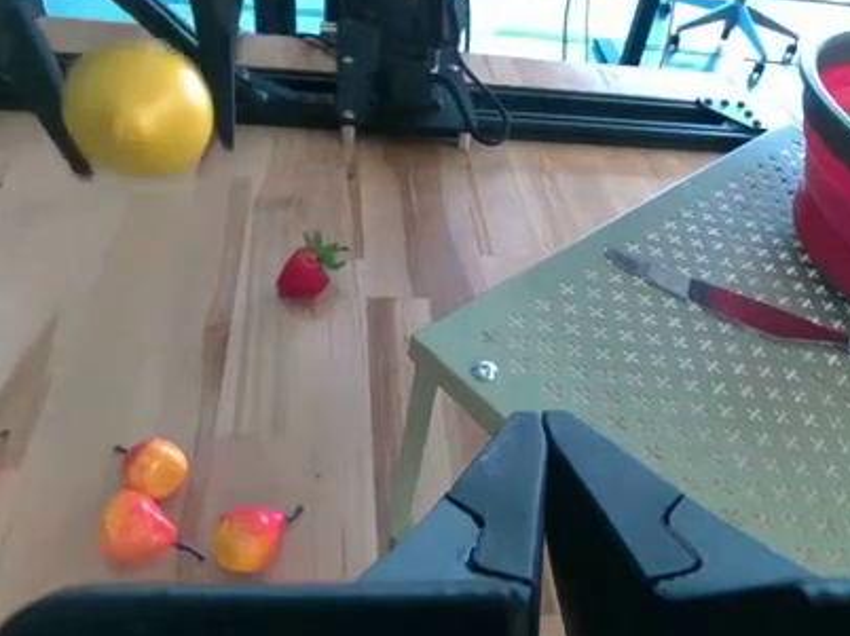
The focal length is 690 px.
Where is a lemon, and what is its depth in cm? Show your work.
Position in the image: (138, 110)
Opposite edges: (137, 41), (137, 176)
Apparent span = 176 - 41 = 135 px
Physical span ≈ 4.2 cm
Depth = focal length · physical span / apparent span = 690 · 4.2 / 135 = 21.5 cm
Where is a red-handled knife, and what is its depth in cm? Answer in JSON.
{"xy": [758, 311], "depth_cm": 29.6}
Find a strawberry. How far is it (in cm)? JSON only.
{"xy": [305, 271], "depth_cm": 46.4}
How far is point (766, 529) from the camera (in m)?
0.222
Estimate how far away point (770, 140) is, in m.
0.419
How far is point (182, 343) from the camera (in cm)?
42.8
